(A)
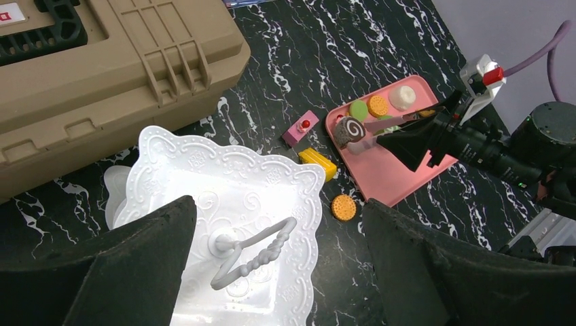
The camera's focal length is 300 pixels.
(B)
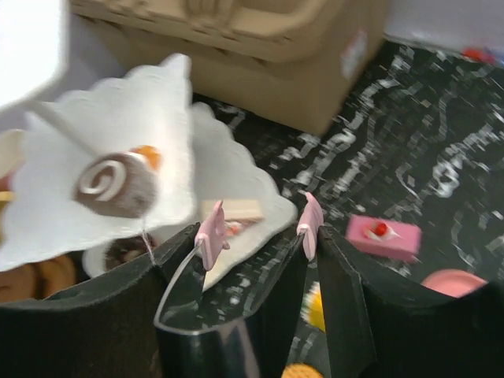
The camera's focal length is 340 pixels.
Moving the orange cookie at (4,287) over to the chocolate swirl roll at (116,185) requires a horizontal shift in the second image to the right.
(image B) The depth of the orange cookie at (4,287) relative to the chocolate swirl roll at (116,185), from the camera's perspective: farther.
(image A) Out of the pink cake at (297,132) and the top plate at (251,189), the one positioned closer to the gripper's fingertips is the top plate.
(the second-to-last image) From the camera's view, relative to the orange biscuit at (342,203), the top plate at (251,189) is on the left.
